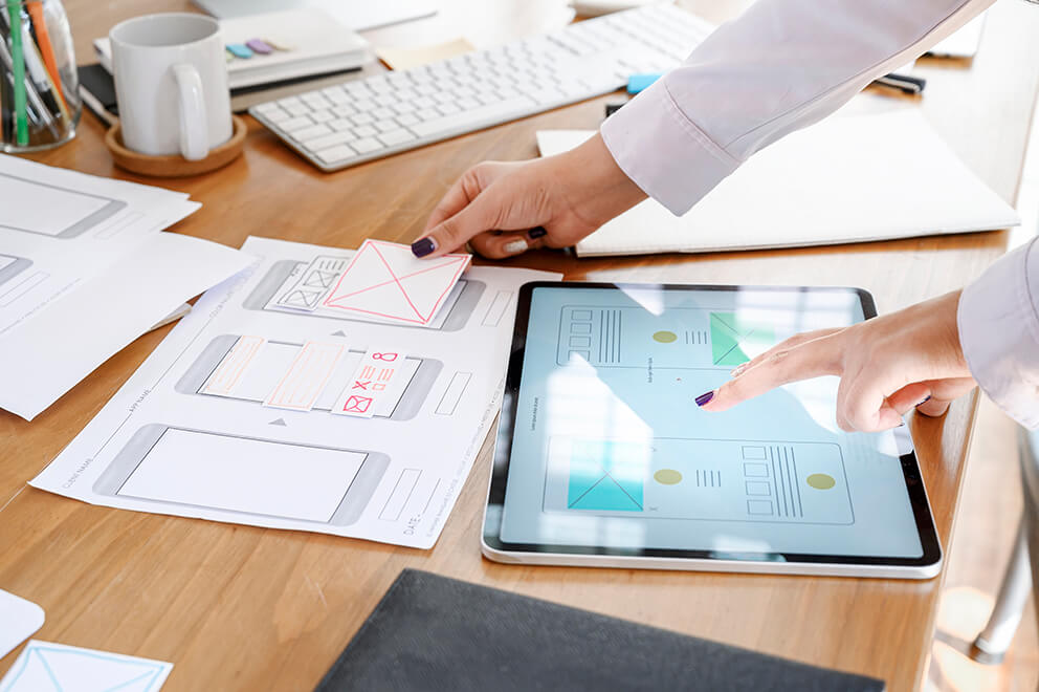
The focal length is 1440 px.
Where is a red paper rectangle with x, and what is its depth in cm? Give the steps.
Location: (396, 283)
Edges: (325, 298), (461, 275)
Size in pixels = √((461 - 325)² + (298 - 275)²) = 138 px
Actual size ≈ 10.4 cm
Depth = focal length · actual size / size in pixels = 1440 · 10.4 / 138 = 108.5 cm
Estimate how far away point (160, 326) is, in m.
1.046
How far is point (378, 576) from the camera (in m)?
0.860
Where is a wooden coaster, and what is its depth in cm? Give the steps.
Location: (176, 159)
Edges: (113, 158), (241, 151)
Size in pixels = √((241 - 113)² + (158 - 151)²) = 128 px
Actual size ≈ 10.9 cm
Depth = focal length · actual size / size in pixels = 1440 · 10.9 / 128 = 122.6 cm
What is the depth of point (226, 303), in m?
1.071
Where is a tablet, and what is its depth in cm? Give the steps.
Location: (686, 458)
Edges: (507, 395), (925, 499)
Size in pixels = √((925 - 507)² + (499 - 395)²) = 431 px
Actual size ≈ 27.7 cm
Depth = focal length · actual size / size in pixels = 1440 · 27.7 / 431 = 92.5 cm
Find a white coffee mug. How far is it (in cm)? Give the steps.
Location: (171, 84)
Edges: (156, 15), (189, 159)
Size in pixels = √((189 - 156)² + (159 - 15)²) = 148 px
Actual size ≈ 12.3 cm
Depth = focal length · actual size / size in pixels = 1440 · 12.3 / 148 = 119.7 cm
